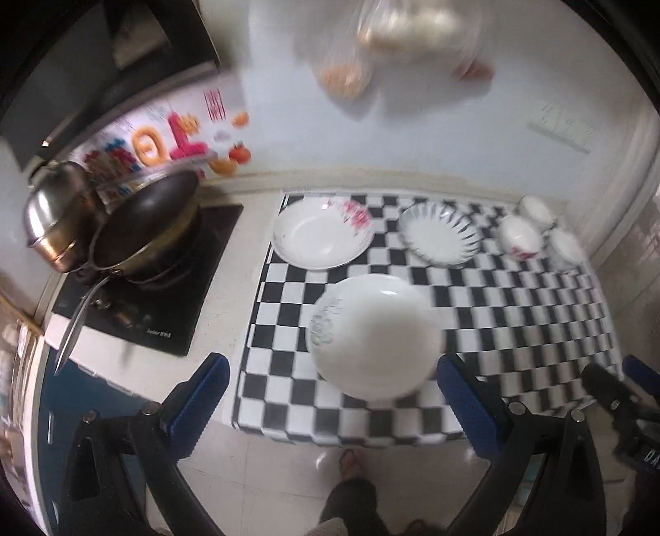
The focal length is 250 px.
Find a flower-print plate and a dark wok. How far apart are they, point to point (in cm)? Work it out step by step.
Flower-print plate: at (322, 235), depth ≈ 52.1 cm
Dark wok: at (144, 223), depth ≈ 47.7 cm
Gap across the image ≈ 43.4 cm
Depth gap = 52.1 − 47.7 = 4.4 cm
Distance = √(gap across the image² + depth gap²) = √(43.4² + 4.4²) = 43.6 cm
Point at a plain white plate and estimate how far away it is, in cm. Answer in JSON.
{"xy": [373, 336], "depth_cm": 38.8}
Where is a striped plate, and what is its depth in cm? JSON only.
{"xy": [441, 237], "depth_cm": 50.1}
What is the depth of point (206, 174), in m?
0.622
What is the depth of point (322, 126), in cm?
50.1
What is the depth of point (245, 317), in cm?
42.2
